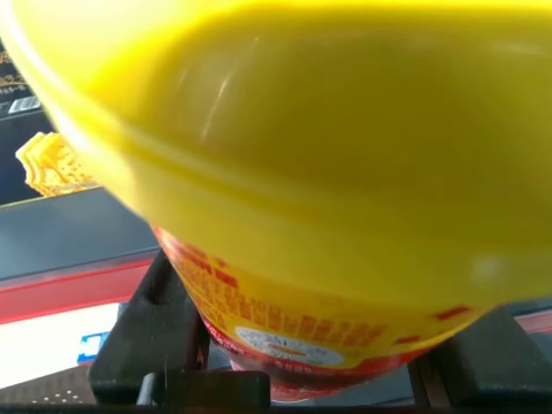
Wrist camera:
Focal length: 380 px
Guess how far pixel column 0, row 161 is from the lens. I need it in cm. 34.2 cm
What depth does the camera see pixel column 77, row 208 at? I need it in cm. 37.3 cm
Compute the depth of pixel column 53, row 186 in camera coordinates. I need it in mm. 373 mm
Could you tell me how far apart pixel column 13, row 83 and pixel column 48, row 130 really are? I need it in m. 0.165 m
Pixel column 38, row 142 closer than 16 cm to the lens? No
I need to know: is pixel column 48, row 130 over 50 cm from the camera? No
